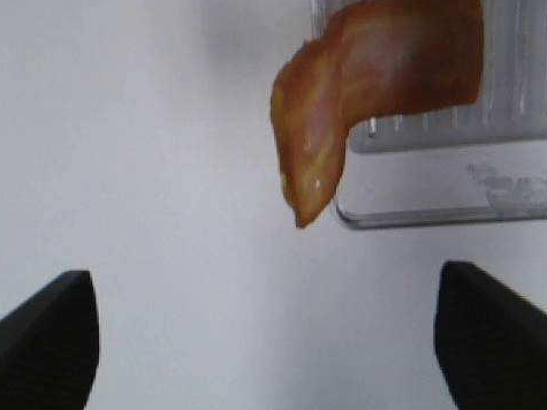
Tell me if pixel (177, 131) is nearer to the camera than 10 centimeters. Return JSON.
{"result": false}
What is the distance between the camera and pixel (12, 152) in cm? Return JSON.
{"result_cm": 24.1}
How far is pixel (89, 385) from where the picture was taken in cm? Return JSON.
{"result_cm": 11.7}
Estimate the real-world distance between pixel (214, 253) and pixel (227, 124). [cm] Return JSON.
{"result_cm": 6.0}
